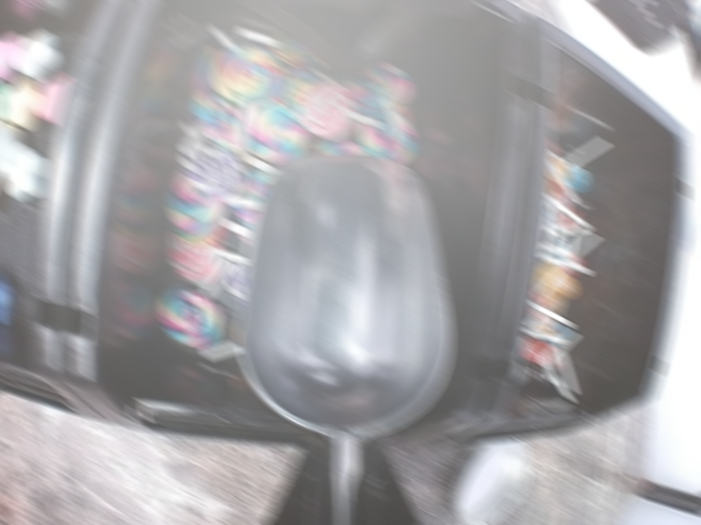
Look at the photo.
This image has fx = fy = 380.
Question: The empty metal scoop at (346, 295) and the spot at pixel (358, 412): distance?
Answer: Best guess: 30 mm.

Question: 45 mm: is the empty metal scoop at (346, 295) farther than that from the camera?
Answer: Yes

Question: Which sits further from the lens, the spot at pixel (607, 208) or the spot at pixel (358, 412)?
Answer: My answer is the spot at pixel (607, 208).

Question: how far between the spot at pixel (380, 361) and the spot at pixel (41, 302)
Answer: It's about 89 mm.

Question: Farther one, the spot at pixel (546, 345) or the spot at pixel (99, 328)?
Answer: The spot at pixel (546, 345) is more distant.

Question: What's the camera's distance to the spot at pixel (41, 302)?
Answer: That's 74 mm.

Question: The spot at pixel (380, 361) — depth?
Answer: The spot at pixel (380, 361) sits about 92 mm away.

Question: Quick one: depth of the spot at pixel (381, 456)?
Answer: Somewhere near 80 mm.

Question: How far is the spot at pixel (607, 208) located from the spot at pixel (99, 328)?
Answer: That's roughly 247 mm.

